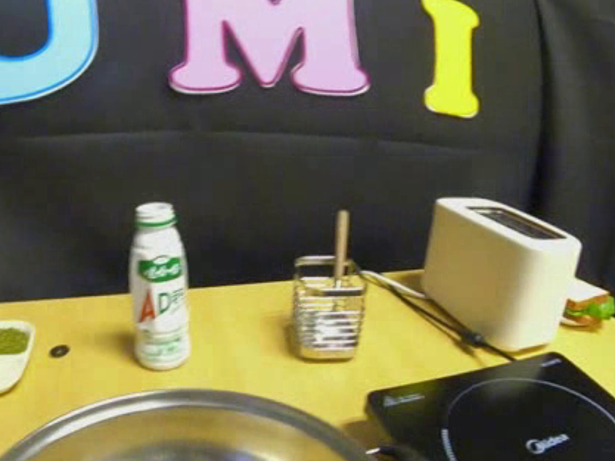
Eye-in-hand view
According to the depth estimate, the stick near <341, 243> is 62 cm from the camera.
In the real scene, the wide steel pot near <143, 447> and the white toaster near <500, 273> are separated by 48 cm, point to point.
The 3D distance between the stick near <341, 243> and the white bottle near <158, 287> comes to 25 cm.
